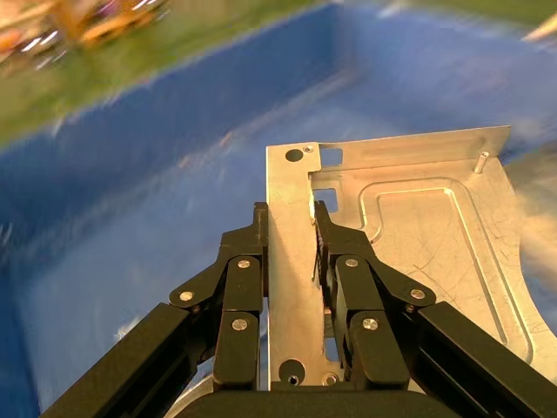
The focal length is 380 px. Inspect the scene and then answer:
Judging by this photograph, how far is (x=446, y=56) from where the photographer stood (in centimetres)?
37.0

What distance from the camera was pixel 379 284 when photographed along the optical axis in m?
0.115

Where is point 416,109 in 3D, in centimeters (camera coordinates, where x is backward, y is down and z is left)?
(-40.5, -10.5, -14.6)

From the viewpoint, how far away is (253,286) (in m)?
0.111

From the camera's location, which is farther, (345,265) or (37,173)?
(37,173)

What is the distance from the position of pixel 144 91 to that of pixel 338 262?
29.1cm

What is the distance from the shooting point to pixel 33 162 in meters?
0.315

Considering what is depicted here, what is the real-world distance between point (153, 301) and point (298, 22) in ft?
1.046

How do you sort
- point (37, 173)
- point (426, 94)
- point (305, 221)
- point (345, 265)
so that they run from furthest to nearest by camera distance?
point (426, 94)
point (37, 173)
point (305, 221)
point (345, 265)

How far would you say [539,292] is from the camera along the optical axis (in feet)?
0.821

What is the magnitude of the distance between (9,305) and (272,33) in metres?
0.347

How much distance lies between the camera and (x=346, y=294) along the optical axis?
105 millimetres

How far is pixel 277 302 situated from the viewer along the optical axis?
0.455 feet

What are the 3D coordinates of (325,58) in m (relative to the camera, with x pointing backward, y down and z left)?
(-0.451, -0.178, -0.055)

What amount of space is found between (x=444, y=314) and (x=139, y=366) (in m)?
0.076

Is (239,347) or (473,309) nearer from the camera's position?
(239,347)

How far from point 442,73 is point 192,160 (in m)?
0.265

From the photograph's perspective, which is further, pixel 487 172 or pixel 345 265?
pixel 487 172

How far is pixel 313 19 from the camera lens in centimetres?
41.8

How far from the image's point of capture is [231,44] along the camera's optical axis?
14.65 inches

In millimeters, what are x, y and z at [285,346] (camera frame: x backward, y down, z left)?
(-129, 47, -2)

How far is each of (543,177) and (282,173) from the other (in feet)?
0.830

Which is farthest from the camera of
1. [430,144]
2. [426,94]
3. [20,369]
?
[426,94]
